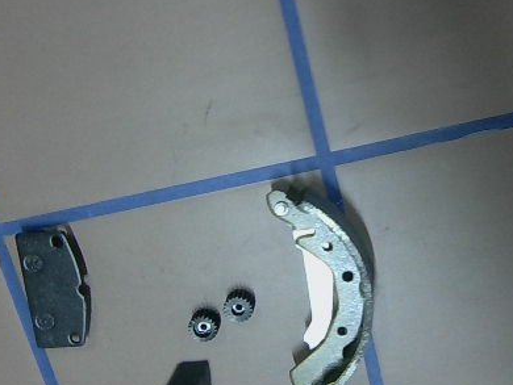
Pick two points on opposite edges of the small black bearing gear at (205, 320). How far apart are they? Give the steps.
Physical size ≈ 2.5 cm
Edges: (198, 339), (211, 308)
Size in pixels = √((211 - 198)² + (339 - 308)²) = 34 px
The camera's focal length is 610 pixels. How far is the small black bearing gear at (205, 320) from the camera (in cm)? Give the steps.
Depth = focal length × physical size / size in pixels = 610 × 2.5 / 34 = 44.9 cm
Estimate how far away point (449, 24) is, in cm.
42.3
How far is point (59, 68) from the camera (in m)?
0.434
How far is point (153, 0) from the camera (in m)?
0.423
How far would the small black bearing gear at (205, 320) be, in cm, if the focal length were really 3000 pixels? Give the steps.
Depth = focal length × physical size / size in pixels = 3000 × 2.5 / 34 = 220.6 cm
